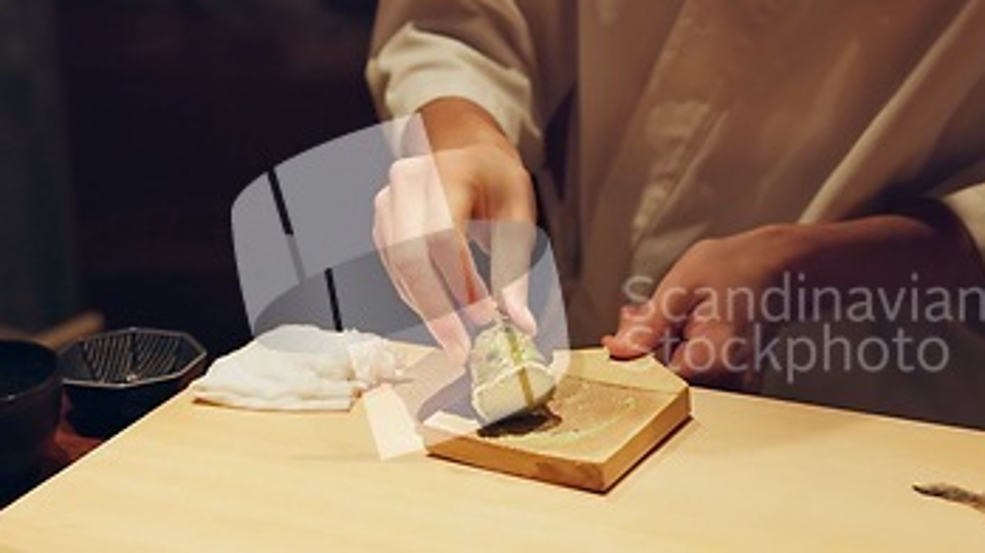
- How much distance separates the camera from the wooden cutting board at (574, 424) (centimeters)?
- approximately 141.4 cm
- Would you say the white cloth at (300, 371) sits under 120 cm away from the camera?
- no
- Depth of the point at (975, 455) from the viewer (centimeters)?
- approximately 140.3 cm
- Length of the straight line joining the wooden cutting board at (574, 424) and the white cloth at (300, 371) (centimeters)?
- approximately 19.4 cm
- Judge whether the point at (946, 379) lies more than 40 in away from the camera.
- yes
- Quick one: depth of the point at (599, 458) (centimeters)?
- approximately 135.6 cm
